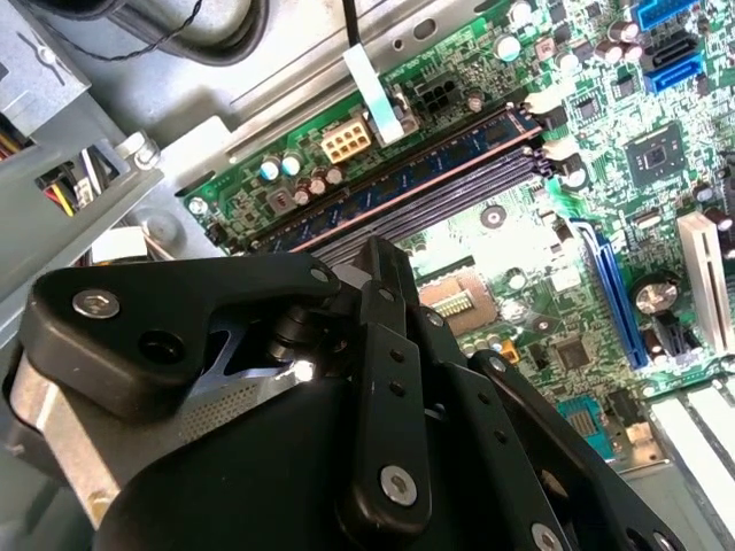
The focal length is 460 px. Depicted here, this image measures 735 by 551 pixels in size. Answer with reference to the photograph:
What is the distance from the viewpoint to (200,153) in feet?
0.670

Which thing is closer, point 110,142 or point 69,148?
point 69,148

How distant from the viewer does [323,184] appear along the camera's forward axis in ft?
0.627

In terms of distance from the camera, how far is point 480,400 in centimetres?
9.1

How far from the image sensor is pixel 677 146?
0.191 m

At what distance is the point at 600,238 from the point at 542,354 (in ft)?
0.260

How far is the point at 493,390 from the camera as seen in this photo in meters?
0.097

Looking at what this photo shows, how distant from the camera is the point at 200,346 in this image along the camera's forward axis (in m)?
0.073

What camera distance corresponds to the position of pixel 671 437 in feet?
0.847

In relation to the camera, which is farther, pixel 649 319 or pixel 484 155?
pixel 649 319

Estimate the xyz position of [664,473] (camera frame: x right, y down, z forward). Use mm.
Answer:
(164, 109, 247)

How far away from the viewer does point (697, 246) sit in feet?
0.663

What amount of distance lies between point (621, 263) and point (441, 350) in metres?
0.160

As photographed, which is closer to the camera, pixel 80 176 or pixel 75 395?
pixel 75 395

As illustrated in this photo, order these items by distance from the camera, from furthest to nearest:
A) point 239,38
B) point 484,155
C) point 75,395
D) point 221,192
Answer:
point 221,192, point 239,38, point 484,155, point 75,395

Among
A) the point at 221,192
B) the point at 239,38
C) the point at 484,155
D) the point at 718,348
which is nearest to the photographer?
the point at 484,155

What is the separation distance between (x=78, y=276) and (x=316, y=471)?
0.049m

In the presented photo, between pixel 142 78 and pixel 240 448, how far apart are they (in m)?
0.188

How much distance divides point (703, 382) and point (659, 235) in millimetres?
117

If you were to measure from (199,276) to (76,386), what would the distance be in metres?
0.030

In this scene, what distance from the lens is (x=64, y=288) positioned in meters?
0.069

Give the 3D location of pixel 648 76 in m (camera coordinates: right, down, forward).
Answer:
(0.108, -0.076, 0.172)

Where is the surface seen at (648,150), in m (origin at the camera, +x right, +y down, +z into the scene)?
(0.120, -0.053, 0.192)
